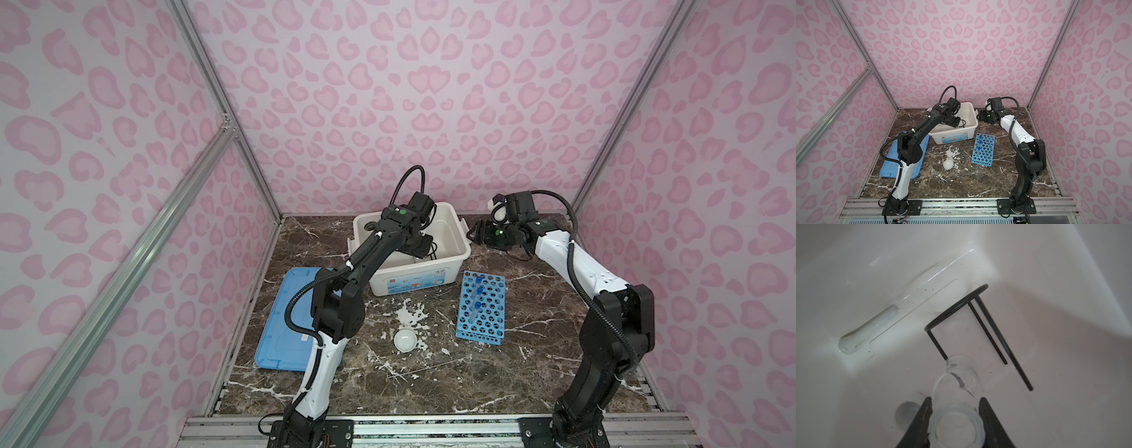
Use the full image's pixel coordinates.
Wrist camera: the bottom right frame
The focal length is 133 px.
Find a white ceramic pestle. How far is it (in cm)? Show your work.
Location: (866, 327)
Edge pixels: (840, 350), (896, 314)
Apparent size = √((896 - 840)² + (350 - 314)²) = 67 px
Real size ≈ 9.6 cm
Distance = focal length × real size / apparent size = 133 × 9.6 / 67 = 19.1 cm
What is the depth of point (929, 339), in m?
0.212
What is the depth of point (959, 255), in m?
0.202
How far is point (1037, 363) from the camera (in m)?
0.214
